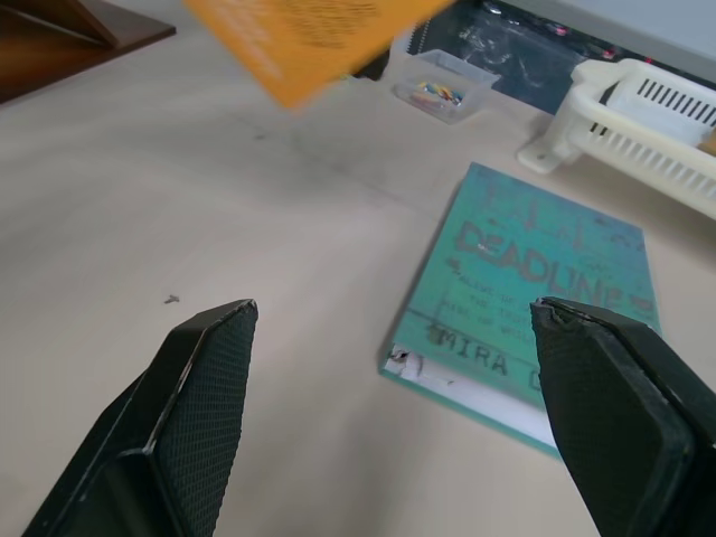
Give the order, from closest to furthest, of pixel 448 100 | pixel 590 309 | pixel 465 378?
1. pixel 590 309
2. pixel 465 378
3. pixel 448 100

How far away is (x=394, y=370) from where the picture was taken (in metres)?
0.252

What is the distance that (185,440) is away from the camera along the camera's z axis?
0.064 meters

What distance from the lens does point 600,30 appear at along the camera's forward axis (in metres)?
0.762

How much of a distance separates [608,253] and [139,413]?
392 millimetres

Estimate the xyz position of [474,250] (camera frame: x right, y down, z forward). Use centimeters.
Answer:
(8.8, -1.3, 31.6)

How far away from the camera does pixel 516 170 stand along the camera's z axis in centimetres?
49.0

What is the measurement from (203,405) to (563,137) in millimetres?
503

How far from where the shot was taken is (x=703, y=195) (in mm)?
411

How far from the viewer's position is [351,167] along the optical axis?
16.30 inches

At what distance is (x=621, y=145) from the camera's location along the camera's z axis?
1.411 ft

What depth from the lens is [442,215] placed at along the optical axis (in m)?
0.401

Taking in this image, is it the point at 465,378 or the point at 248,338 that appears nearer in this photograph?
the point at 248,338

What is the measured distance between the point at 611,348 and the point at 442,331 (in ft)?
0.595

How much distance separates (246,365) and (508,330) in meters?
0.205

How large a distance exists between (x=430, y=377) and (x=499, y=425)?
0.157 feet

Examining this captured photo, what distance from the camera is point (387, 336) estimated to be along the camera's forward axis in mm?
283

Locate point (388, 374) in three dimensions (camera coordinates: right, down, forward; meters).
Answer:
(0.022, 0.062, 0.258)

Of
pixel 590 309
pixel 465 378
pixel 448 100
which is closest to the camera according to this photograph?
pixel 590 309

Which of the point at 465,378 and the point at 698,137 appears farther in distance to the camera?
the point at 698,137

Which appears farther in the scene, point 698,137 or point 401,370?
point 698,137

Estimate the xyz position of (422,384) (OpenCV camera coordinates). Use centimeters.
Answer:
(4.0, 6.6, 25.1)

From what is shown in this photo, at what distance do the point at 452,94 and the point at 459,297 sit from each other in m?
0.393
